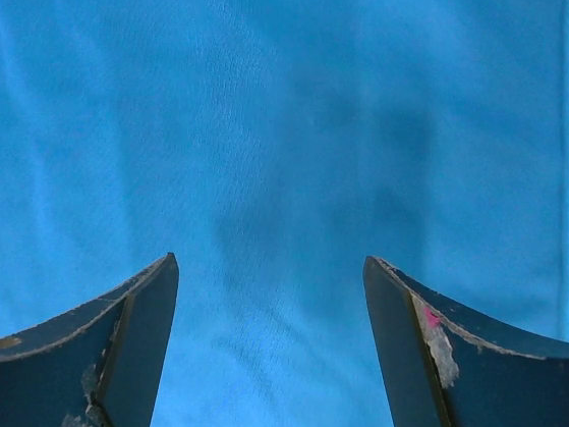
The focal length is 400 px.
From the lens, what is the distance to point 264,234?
0.569 ft

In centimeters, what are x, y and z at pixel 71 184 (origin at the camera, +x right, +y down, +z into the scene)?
(-9.9, -1.3, 18.2)

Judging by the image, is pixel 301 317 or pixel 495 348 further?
pixel 301 317

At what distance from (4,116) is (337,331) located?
182 millimetres

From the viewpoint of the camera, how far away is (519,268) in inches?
6.37

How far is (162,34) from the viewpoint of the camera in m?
0.165

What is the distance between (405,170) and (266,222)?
0.202 feet

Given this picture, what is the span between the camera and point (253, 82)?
16.4cm

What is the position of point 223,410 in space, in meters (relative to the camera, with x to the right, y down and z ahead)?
(-0.029, 0.094, 0.190)

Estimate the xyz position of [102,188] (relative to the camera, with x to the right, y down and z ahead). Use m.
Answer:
(-0.084, -0.012, 0.180)

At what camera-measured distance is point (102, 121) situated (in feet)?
0.574

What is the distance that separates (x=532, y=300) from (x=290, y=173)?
4.38 inches

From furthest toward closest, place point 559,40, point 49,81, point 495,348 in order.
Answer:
point 49,81, point 559,40, point 495,348

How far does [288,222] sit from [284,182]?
0.67 inches

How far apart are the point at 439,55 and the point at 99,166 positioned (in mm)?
151

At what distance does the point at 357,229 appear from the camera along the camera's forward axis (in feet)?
0.549

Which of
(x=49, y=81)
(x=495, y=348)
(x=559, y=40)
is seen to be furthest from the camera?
(x=49, y=81)

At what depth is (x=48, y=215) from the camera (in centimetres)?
18.6

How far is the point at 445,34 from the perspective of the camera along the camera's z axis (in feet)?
0.498

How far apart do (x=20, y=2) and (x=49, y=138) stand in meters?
0.060

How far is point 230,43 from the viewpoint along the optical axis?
0.532 feet

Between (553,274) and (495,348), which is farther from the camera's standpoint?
(553,274)
